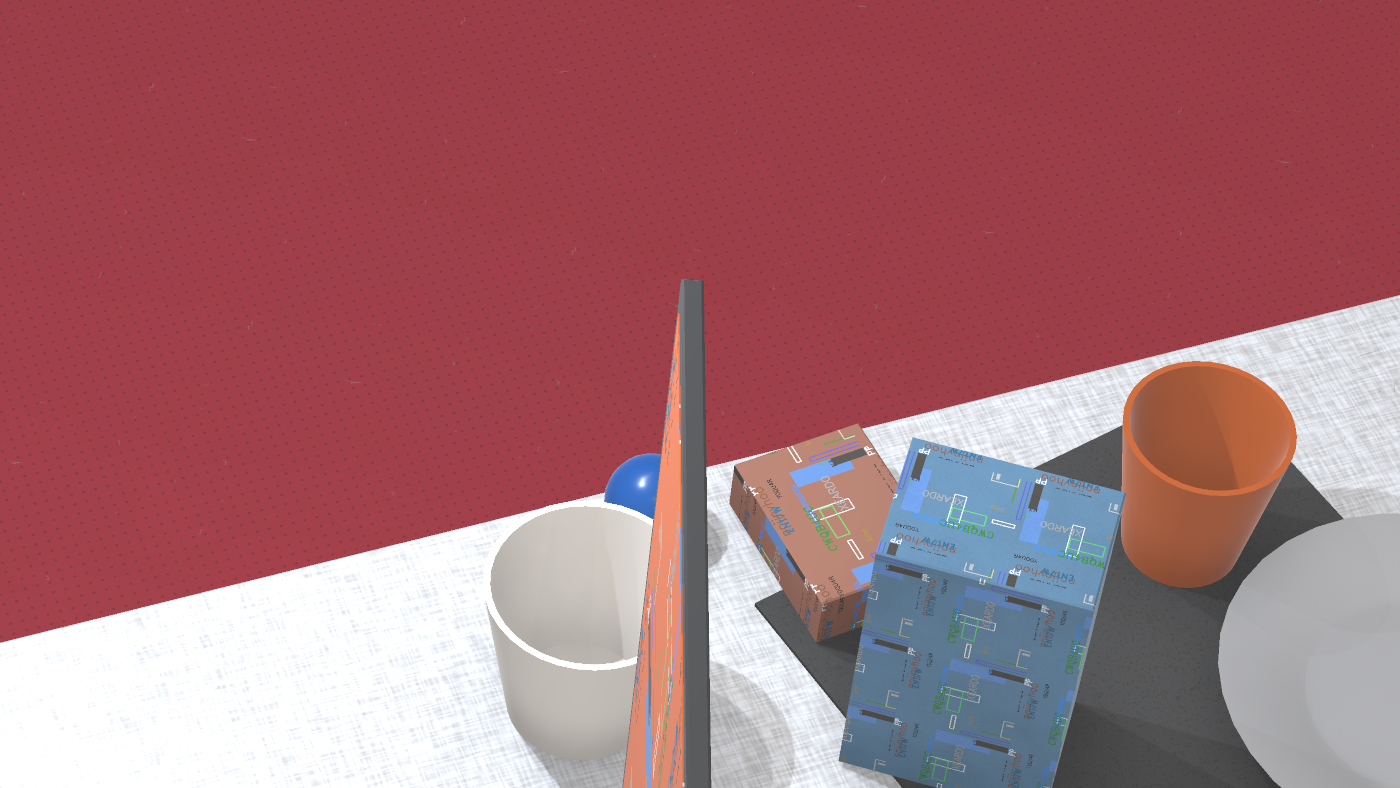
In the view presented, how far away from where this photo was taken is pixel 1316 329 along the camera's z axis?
6.883ft

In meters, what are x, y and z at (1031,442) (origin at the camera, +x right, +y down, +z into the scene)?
(0.153, 0.022, 2.038)

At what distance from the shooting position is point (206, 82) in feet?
10.573

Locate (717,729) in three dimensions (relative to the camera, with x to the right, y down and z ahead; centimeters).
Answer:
(0.8, 14.6, 191.9)

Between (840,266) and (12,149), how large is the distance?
60.0 centimetres

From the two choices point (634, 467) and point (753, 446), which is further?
point (753, 446)

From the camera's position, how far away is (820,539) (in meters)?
1.951

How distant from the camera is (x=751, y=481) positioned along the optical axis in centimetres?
196.9

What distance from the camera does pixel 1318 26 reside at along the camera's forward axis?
3.354 m

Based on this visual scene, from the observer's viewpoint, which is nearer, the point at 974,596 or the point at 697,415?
the point at 697,415

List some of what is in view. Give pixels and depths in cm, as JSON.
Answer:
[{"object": "cup", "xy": [1199, 468], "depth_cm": 200.6}]

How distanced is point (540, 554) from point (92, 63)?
1416 millimetres

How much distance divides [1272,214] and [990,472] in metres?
1.434

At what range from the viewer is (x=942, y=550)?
5.910 ft

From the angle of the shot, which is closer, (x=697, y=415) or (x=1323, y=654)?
(x=697, y=415)

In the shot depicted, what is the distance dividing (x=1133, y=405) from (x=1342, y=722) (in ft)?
0.547

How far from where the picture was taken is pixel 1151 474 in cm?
192.6

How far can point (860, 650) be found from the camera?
184.8 cm
